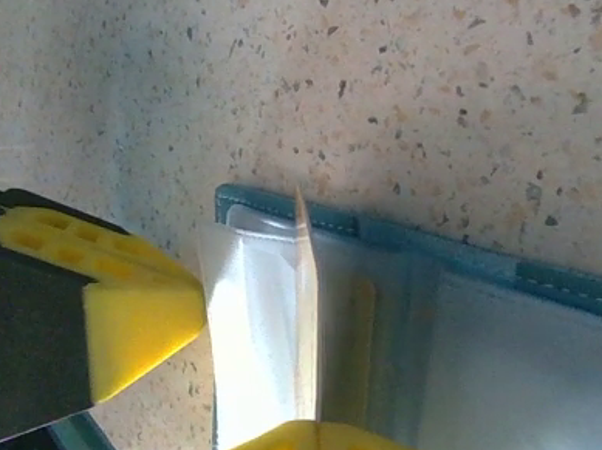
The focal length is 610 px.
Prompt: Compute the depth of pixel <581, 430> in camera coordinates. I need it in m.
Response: Depth: 0.105 metres.

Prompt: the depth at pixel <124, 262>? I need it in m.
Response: Around 0.174 metres.

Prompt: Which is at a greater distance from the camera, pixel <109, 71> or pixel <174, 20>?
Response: Looks like pixel <109, 71>.

